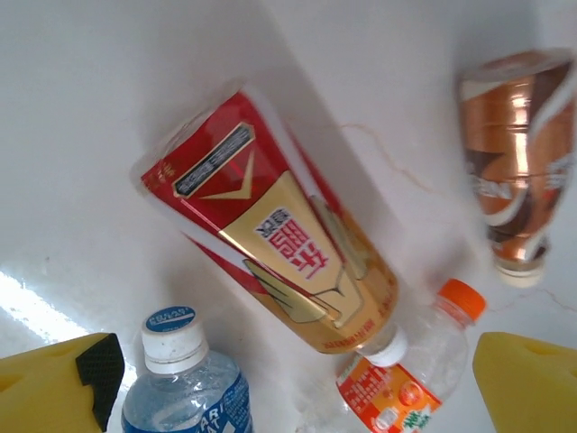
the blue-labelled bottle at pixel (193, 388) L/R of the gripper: left
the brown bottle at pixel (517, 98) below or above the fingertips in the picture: above
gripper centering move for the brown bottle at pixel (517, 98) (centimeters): 12.0 to the right / 4.7 up
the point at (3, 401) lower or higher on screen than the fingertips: lower
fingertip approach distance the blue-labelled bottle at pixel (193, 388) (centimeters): 4.9
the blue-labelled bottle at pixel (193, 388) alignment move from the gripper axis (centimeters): 4.9 to the left / 7.8 down
